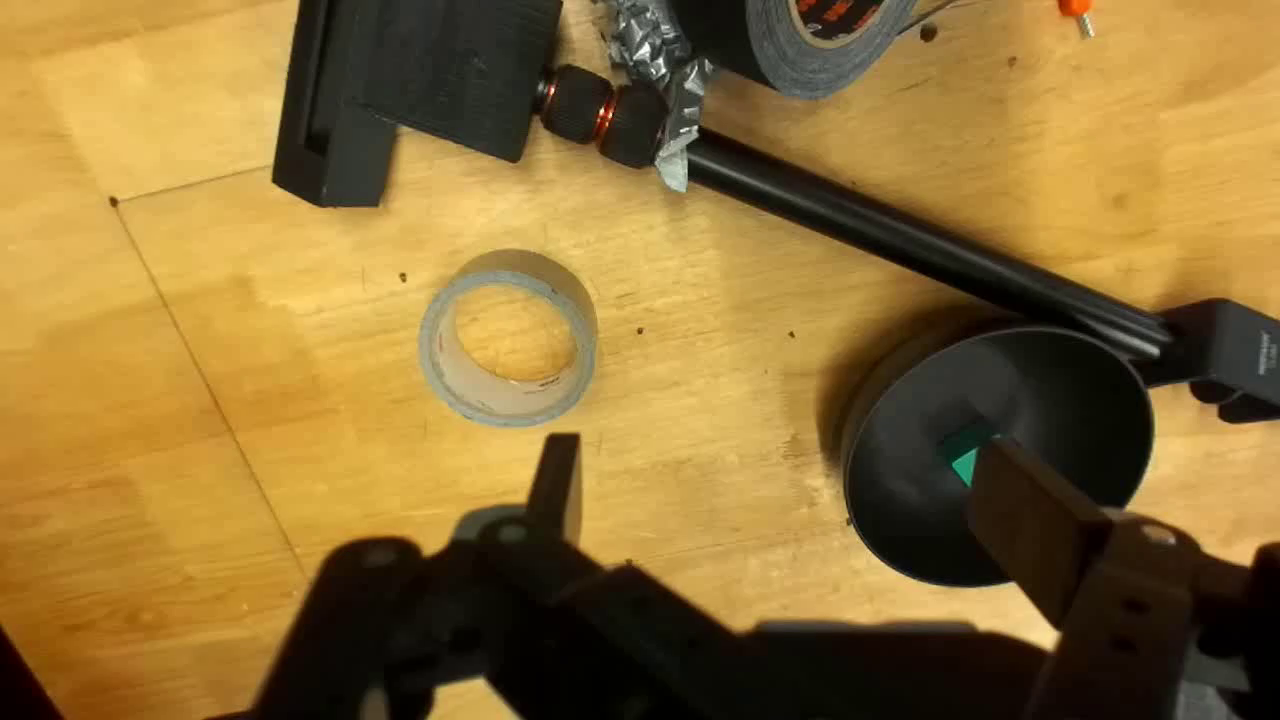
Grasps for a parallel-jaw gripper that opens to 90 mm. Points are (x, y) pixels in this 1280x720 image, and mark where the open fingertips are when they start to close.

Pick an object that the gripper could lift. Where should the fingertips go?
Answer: [[418, 296], [474, 318]]

